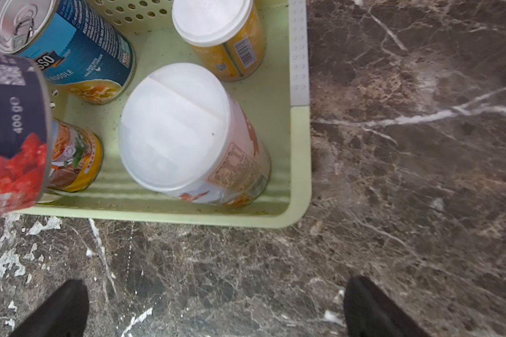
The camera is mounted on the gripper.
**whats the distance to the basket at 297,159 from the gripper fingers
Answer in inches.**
3.7 in.

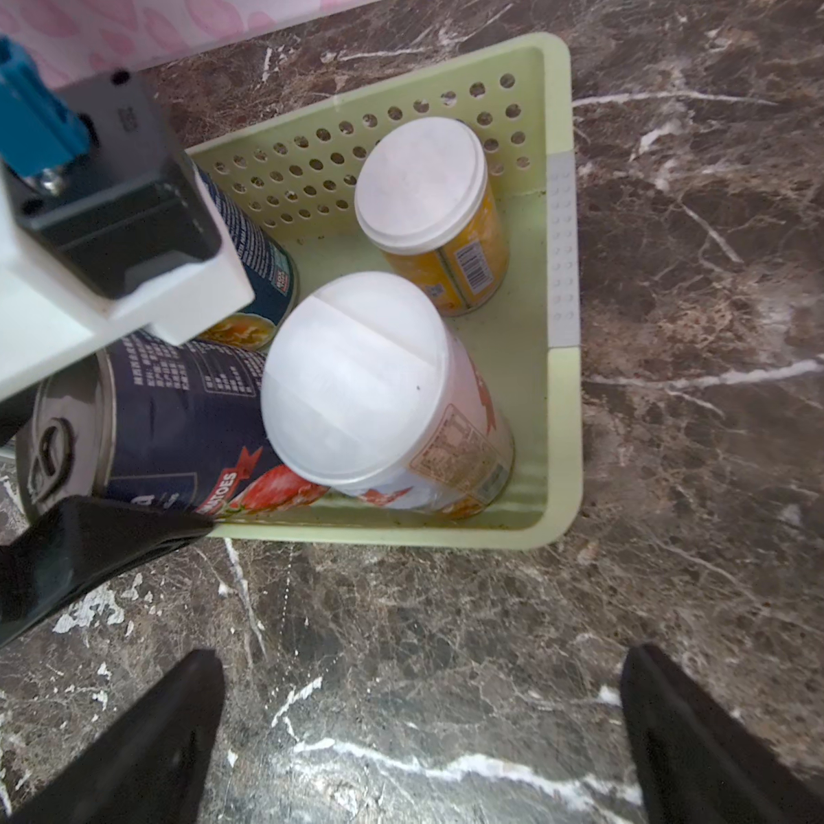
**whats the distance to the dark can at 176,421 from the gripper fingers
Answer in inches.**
4.3 in.

